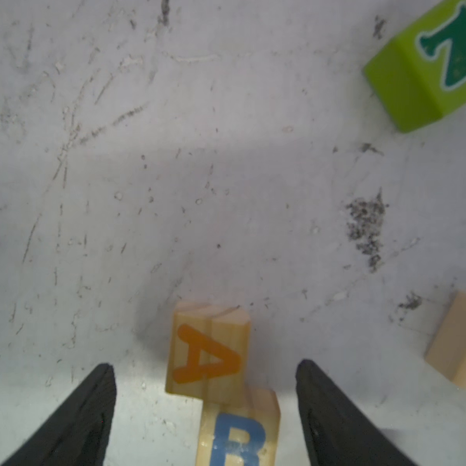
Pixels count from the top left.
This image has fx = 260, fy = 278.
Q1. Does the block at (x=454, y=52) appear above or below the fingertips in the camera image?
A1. Above

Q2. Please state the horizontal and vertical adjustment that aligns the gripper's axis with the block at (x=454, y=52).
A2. Right by 0.077 m; up by 0.097 m

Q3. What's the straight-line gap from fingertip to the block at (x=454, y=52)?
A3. Approx. 0.128 m

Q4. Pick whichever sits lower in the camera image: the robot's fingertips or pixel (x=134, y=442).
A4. Pixel (x=134, y=442)

